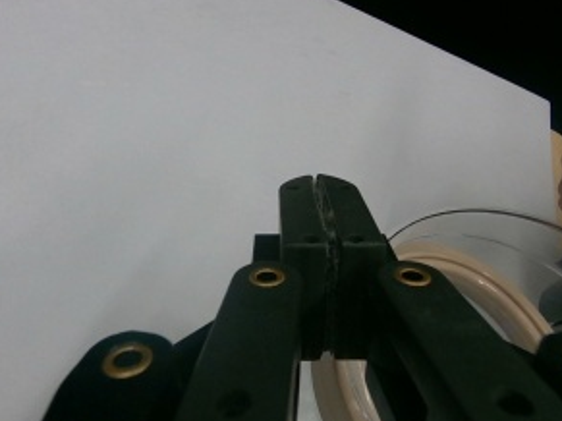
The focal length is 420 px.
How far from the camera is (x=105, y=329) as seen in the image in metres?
0.182

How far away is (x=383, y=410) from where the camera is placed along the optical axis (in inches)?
2.93

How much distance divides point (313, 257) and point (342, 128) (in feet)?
0.821

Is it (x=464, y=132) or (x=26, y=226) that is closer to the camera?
(x=26, y=226)

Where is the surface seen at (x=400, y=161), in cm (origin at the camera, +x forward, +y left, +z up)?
(31.7, -9.1, 3.7)

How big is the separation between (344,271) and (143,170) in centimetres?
18.5

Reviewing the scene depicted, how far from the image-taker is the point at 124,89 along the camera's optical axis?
27.4 centimetres

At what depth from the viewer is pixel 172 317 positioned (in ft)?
0.636

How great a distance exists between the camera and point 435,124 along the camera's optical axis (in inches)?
14.32

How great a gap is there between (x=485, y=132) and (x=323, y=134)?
173 millimetres

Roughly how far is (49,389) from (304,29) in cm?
35.0

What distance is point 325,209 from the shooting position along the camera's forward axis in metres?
0.102

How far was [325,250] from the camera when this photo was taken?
8.4cm

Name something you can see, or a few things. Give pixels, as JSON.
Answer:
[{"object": "clear lid", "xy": [549, 267]}]

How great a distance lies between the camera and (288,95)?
32.5 cm

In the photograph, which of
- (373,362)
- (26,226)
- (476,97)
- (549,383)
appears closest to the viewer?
(549,383)

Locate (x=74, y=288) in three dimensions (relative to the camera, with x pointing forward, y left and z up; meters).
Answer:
(0.188, 0.094, -0.035)

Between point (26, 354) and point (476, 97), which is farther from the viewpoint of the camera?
point (476, 97)
